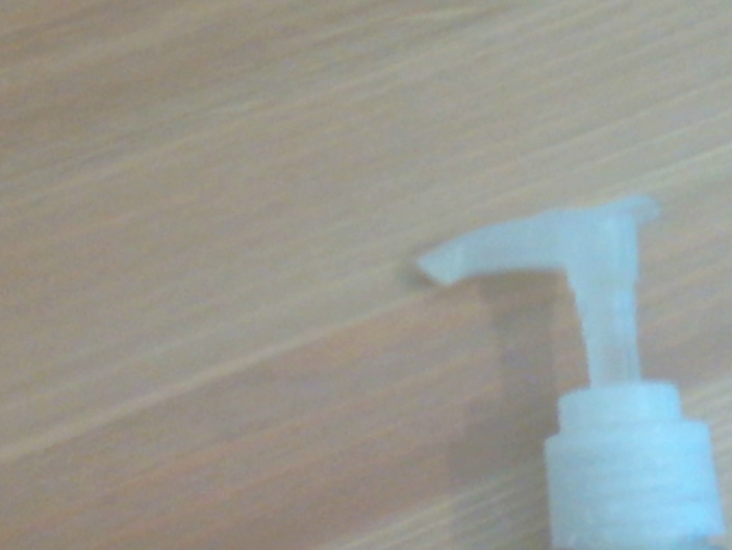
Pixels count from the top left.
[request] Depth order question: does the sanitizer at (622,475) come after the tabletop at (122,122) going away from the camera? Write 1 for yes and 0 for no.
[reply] 0
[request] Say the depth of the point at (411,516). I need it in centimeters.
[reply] about 24.0 centimeters
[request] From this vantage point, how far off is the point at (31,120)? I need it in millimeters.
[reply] about 260 millimeters
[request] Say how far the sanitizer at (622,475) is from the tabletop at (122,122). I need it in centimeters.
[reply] about 12.0 centimeters
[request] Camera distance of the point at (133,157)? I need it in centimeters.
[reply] about 25.8 centimeters
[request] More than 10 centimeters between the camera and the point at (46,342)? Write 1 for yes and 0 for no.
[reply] 1
